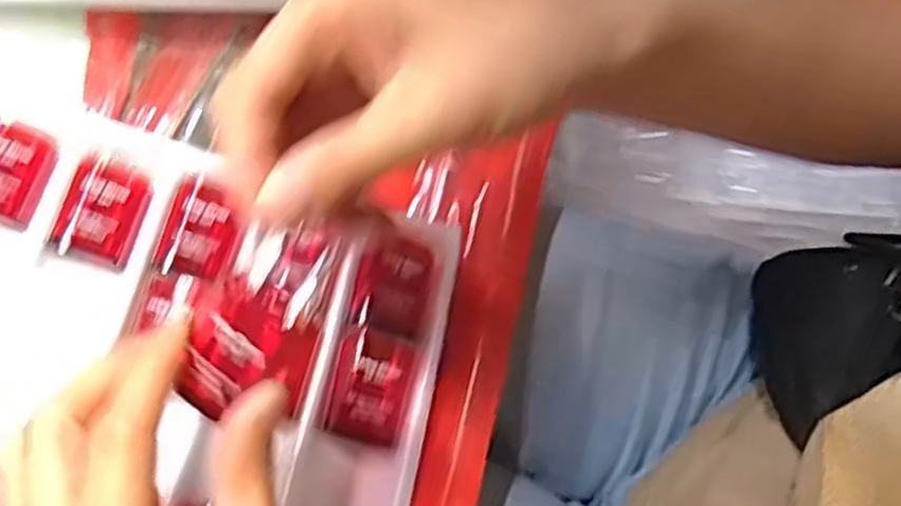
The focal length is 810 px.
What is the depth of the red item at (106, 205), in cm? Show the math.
Opposite edges: (122, 161), (83, 261)
True span ≈ 4.4 cm
Span in the image = √((122 − 83)² + (261 − 161)²) = 107 px
Depth = focal length × true span ÷ span in the image = 810 × 4.4 ÷ 107 = 33.3 cm
